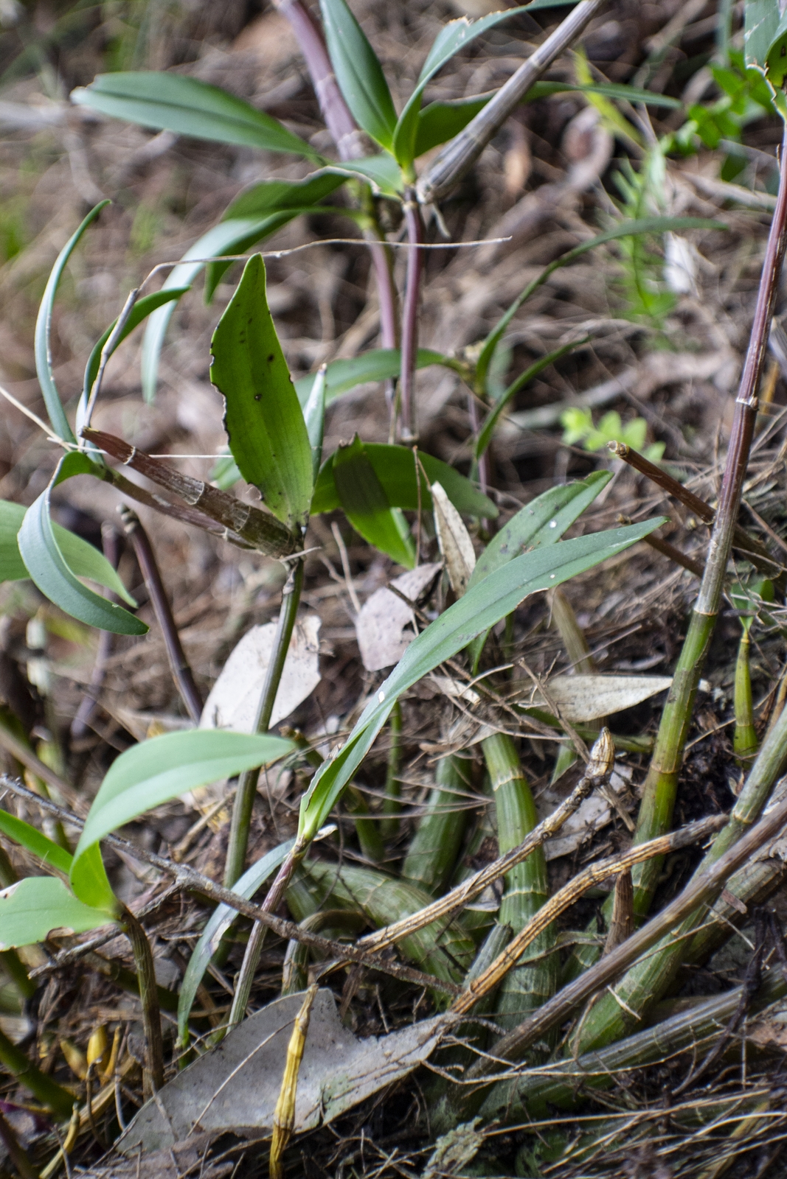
Ignore everything else; how wide is the white dried leaf fragment at x=253, y=672?
approx. 2.7 cm
The cluster of green leaves at x=607, y=432 — real length?
approx. 4.0 cm
What does the green stem at x=262, y=728 measure lengthwise?
approx. 8.8 cm
Give the true size of the broad green leaf at x=454, y=640 along its longest axis.
approx. 10.5 cm
Which object, the cluster of green leaves at x=607, y=432 or the white dried leaf fragment at x=253, y=672, has more distance to the camera?
the cluster of green leaves
Which one is less deep in the scene, the broad green leaf at x=454, y=640 or the bamboo-like stalk at x=519, y=882?
the broad green leaf
i need the depth for the green stem at x=262, y=728
approx. 23.0 cm
